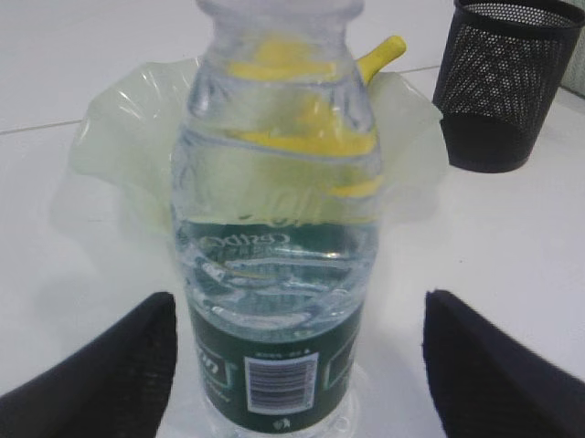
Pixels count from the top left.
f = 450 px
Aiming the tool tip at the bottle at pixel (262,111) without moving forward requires 3 cm left and 1 cm up.
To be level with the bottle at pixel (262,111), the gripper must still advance 25 cm.
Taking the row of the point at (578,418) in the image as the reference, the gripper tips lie above it.
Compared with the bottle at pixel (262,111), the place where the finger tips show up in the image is lower.
